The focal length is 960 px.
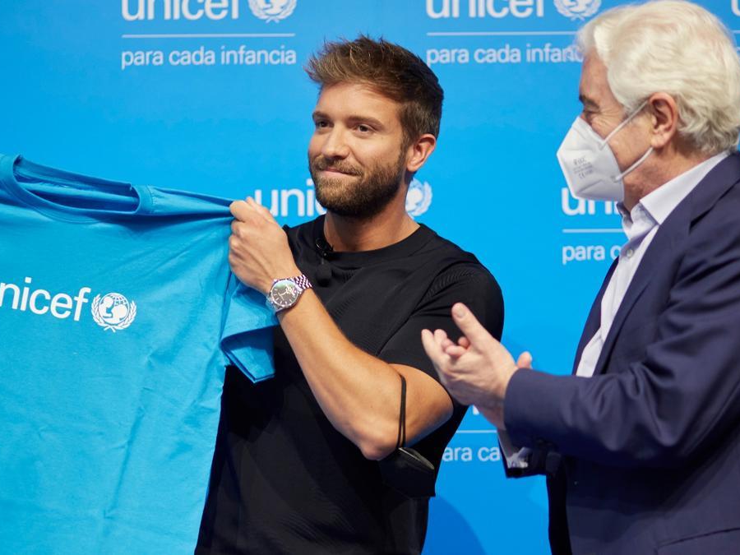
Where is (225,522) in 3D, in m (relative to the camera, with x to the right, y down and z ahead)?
(-0.26, 0.44, 1.72)

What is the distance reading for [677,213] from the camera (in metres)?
1.37

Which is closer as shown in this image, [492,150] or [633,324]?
[633,324]

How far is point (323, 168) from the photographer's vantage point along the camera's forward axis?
1.87m

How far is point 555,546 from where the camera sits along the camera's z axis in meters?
1.54

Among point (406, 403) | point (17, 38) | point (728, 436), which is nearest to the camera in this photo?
point (728, 436)

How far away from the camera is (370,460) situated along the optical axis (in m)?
1.74

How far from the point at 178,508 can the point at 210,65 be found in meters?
1.32

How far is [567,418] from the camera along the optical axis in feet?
4.15

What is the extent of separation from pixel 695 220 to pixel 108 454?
1.05 metres

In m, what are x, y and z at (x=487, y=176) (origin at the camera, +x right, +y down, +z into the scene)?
(0.32, -0.27, 2.58)

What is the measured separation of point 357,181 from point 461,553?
1.22 meters

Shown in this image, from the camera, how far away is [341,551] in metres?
1.68

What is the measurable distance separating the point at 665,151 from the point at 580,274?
119 centimetres

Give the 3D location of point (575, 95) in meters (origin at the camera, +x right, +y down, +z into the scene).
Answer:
(0.55, -0.49, 2.62)

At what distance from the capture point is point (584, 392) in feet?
4.18

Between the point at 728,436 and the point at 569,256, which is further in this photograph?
the point at 569,256

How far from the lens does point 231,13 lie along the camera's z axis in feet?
8.38

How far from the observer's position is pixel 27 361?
1698 millimetres

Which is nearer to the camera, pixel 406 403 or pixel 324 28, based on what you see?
pixel 406 403

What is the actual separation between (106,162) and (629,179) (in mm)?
1549

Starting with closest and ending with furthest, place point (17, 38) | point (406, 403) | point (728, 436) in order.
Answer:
point (728, 436) → point (406, 403) → point (17, 38)

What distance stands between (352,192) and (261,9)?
94 centimetres
